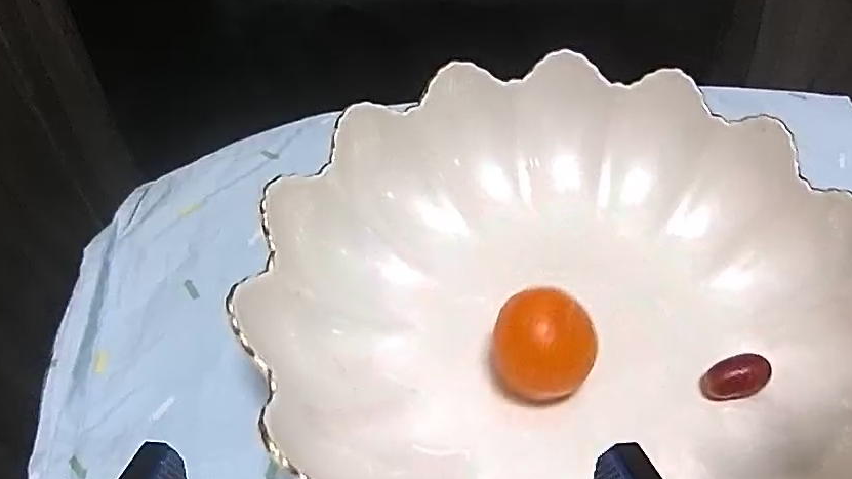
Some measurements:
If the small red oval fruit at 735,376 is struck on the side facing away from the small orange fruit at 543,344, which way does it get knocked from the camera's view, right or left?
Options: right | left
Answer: left
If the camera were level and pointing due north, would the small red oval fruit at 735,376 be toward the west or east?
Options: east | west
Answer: east
